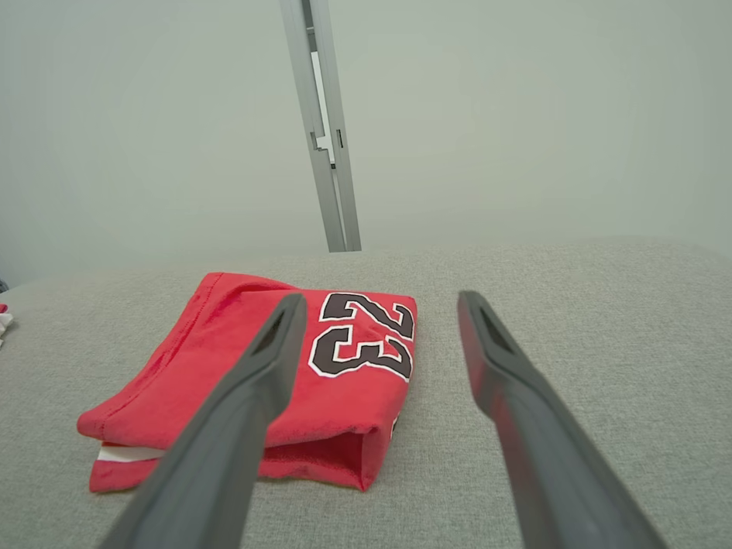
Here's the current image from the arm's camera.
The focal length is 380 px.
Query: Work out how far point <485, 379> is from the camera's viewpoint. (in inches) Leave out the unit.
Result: 3
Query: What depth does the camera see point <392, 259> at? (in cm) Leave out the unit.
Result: 49
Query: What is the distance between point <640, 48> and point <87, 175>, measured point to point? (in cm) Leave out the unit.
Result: 115
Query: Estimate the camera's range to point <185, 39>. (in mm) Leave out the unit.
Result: 715
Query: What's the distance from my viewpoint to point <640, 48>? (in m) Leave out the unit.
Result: 0.62
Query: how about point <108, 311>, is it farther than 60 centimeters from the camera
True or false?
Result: False.
